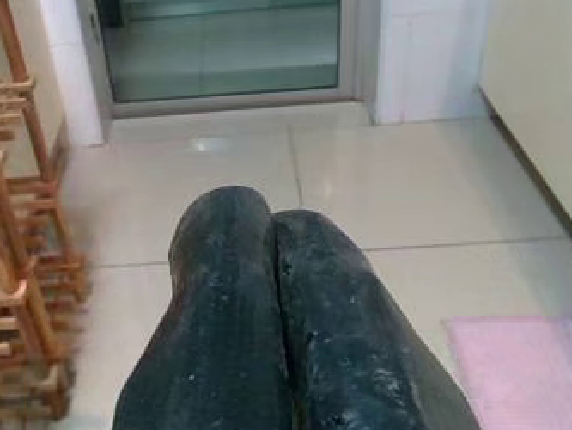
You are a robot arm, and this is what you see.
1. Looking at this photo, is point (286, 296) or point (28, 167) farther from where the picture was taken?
point (28, 167)
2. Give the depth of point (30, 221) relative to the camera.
approximately 95.0 cm
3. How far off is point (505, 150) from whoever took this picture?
approximately 141.1 cm
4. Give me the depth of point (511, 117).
approximately 130.1 cm
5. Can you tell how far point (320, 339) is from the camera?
approximately 6.7 cm
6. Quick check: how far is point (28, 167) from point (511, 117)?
approximately 84.1 cm
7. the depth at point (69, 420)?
approximately 97.4 cm
